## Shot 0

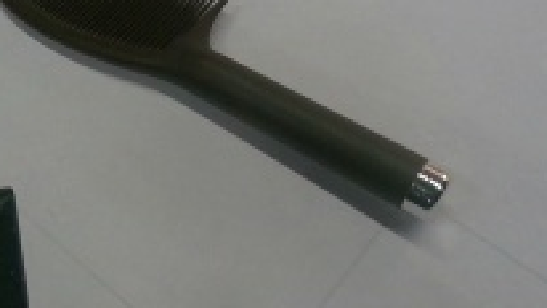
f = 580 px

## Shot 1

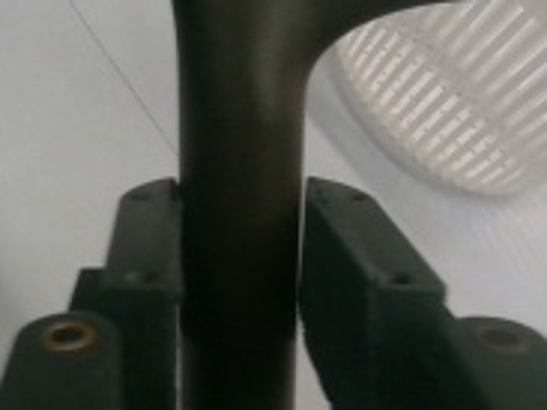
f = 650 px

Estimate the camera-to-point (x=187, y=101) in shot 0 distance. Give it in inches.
8.8 in

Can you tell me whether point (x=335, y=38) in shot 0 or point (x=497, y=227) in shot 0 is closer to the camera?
point (x=497, y=227) in shot 0

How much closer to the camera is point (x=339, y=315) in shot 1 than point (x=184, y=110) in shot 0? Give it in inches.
5.4 in

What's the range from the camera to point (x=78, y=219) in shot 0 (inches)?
8.0 in

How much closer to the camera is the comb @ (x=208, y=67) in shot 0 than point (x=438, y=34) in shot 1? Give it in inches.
1.5 in

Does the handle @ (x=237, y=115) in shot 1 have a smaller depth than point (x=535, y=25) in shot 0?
yes

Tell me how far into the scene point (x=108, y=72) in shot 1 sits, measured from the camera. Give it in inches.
9.8 in

